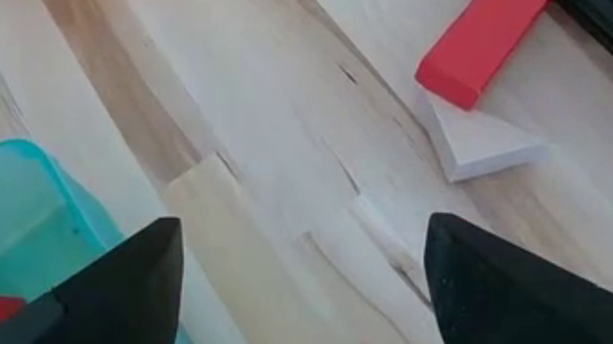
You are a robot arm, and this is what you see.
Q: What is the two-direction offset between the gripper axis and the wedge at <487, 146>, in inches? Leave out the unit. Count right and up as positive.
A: 3.6, -1.4
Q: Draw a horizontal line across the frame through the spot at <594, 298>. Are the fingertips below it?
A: no
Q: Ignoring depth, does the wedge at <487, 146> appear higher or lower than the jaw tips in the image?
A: higher
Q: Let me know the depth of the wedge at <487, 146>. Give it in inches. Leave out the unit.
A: 10.0
